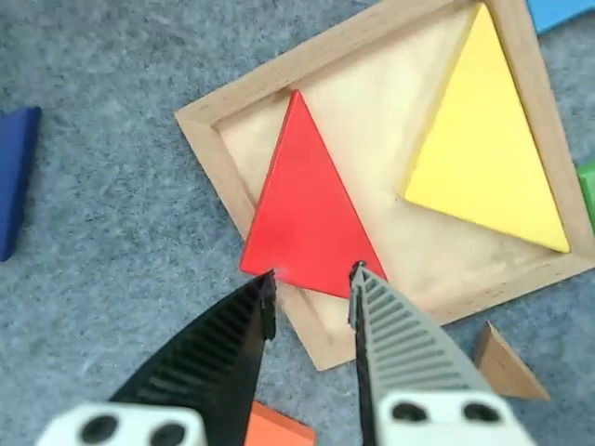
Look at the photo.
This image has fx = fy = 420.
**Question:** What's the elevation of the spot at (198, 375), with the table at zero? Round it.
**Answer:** 9 cm.

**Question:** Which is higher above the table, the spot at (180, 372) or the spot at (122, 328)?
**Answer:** The spot at (180, 372).

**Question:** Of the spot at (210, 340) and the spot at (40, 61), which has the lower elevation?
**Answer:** The spot at (40, 61).

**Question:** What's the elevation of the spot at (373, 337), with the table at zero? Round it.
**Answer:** 8 cm.

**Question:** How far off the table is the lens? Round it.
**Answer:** 16 cm.

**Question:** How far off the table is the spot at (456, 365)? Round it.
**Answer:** 9 cm.

